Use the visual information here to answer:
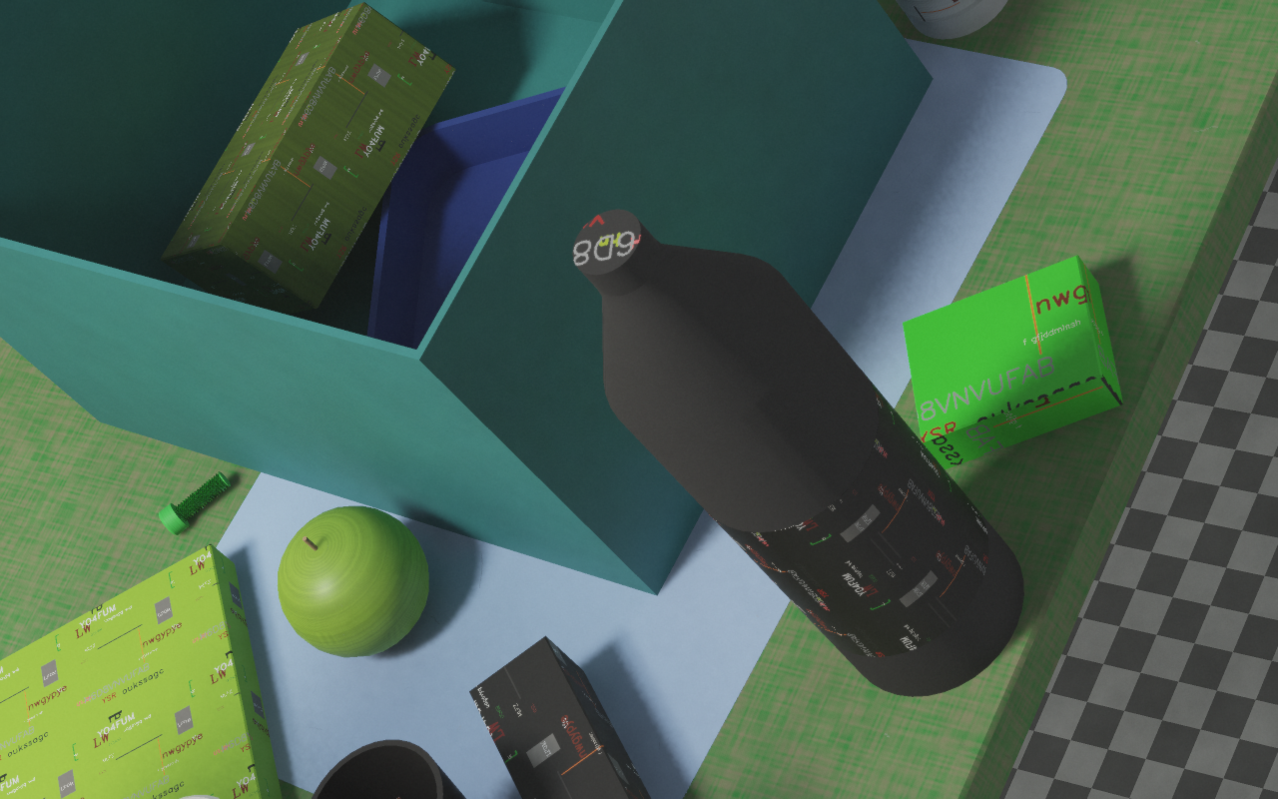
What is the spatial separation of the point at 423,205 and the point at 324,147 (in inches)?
3.00

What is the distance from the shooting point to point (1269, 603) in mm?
2604

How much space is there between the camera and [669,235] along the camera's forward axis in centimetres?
163.8

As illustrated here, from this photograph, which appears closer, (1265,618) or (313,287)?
(313,287)

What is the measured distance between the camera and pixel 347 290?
74.45 inches

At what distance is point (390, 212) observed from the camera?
1852 mm

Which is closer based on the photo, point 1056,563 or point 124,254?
point 1056,563

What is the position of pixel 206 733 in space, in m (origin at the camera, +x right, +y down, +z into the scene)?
(-0.212, 0.164, 1.748)

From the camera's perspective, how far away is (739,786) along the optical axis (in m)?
1.607

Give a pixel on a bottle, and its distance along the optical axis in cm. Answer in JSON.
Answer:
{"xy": [799, 458], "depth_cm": 143.7}

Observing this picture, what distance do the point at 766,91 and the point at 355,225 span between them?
0.270 m

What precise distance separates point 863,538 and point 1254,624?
1176 mm

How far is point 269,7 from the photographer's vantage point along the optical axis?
1.963m

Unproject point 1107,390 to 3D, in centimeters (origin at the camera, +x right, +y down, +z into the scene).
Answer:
(21.1, -0.4, 160.3)

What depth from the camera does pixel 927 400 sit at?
1.634m

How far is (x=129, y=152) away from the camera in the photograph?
1907 millimetres

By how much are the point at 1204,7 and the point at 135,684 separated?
24.63 inches

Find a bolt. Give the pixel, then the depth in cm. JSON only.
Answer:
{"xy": [192, 504], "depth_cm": 185.5}

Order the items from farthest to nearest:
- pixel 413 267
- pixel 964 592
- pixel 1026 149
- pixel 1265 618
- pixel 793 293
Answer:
1. pixel 1265 618
2. pixel 413 267
3. pixel 1026 149
4. pixel 964 592
5. pixel 793 293
